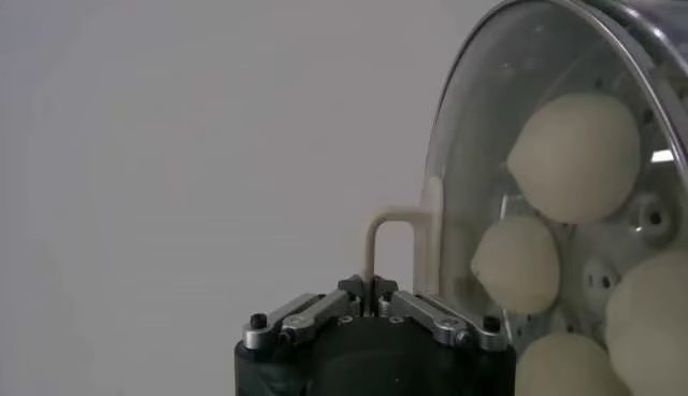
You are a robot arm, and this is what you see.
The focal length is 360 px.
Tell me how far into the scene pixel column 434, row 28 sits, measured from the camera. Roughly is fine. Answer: 53 cm
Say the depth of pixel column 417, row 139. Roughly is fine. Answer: 52 cm
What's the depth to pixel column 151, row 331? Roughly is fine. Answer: 51 cm
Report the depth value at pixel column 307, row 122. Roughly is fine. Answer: 51 cm
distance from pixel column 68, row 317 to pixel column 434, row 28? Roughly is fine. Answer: 68 cm
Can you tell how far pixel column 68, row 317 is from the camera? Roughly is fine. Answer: 51 cm
